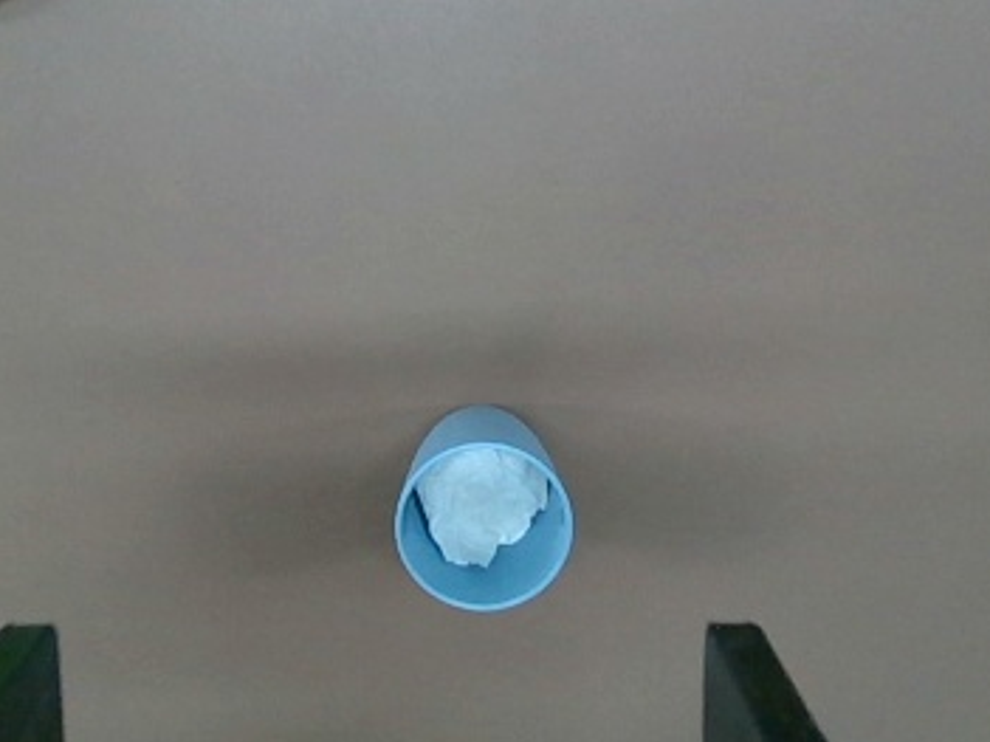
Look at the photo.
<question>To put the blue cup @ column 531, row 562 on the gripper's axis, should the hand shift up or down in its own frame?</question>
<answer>The gripper should go down.</answer>
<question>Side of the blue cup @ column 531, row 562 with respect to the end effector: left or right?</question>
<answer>Right, that's it.</answer>
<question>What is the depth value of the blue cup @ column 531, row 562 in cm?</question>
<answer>It's 52.2 cm away.</answer>
